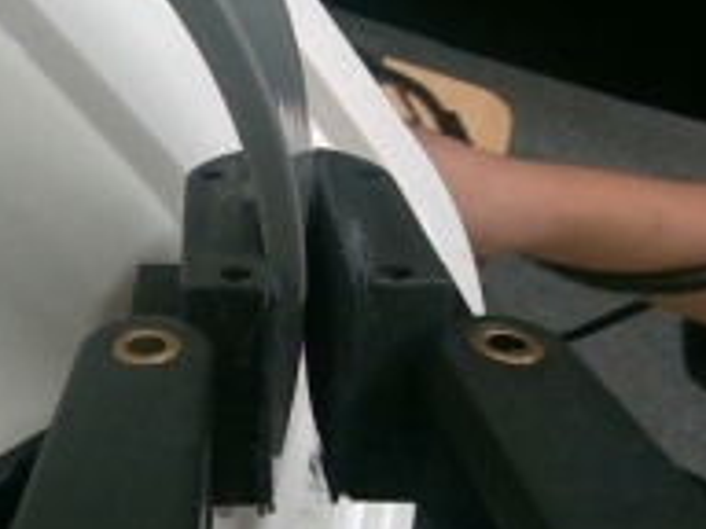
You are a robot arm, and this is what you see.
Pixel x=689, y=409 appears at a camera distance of 121.4 cm.
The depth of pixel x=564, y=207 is 37.6 cm.
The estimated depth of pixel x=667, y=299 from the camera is 41.5 cm.
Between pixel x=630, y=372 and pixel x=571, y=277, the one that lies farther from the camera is pixel x=630, y=372.
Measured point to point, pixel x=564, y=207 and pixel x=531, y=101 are 101.2 cm apart.
